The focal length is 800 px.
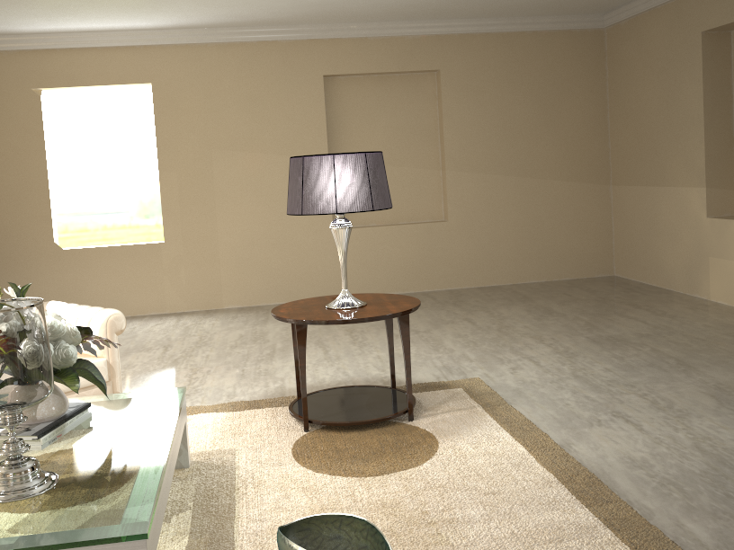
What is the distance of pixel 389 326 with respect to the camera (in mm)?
3829

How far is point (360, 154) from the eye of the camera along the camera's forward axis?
334 centimetres

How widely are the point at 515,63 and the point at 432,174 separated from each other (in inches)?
48.3

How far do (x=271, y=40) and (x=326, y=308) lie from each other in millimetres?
3802

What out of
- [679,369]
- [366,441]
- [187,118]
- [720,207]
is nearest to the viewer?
[366,441]

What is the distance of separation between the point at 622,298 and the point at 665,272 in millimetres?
582

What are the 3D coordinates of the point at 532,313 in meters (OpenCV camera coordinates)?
(1.20, 0.27, 5.82)

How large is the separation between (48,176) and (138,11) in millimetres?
1676

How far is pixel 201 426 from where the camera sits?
11.8 feet

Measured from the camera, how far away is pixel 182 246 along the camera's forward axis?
6733mm

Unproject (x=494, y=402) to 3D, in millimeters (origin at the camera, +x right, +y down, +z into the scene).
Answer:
(582, 580, 3697)

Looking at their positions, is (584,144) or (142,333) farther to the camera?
(584,144)

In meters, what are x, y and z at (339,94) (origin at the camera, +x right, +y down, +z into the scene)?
(-0.24, -1.59, 6.93)

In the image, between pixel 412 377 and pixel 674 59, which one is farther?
pixel 674 59

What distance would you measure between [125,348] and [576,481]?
11.8 ft

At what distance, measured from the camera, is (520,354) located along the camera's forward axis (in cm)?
462

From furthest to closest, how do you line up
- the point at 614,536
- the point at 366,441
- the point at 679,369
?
the point at 679,369 > the point at 366,441 > the point at 614,536

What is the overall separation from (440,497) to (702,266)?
13.2ft

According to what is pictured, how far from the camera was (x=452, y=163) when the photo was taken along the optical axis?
7.01 metres

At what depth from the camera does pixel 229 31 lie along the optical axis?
6552mm

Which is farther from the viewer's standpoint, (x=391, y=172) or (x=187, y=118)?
(x=391, y=172)

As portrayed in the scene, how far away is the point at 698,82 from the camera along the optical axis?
18.9 feet

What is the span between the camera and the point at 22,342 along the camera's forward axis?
205 centimetres
